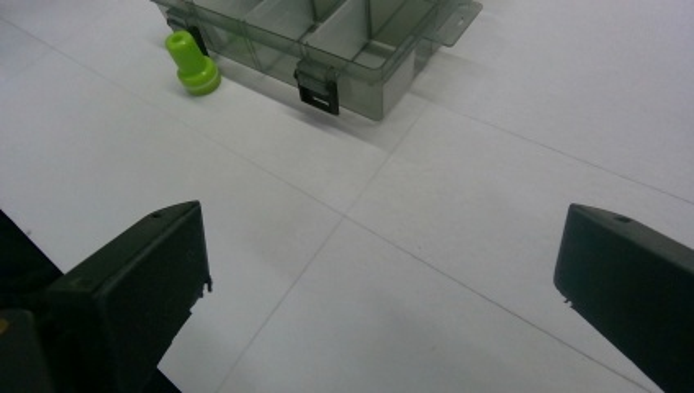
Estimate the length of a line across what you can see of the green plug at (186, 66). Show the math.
Real size ≈ 2.1 cm
Opposite edges: (177, 74), (202, 55)
Size in the image = √((202 - 177)² + (74 - 55)²) = 31 px
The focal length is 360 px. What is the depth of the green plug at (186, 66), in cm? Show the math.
Distance = focal length · real size / size in the image = 360 · 2.1 / 31 = 24.4 cm
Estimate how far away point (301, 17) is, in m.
0.252
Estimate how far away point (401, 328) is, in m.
0.159
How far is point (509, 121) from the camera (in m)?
0.206
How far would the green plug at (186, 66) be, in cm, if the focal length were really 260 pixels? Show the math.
Distance = focal length · real size / size in the image = 260 · 2.1 / 31 = 17.6 cm
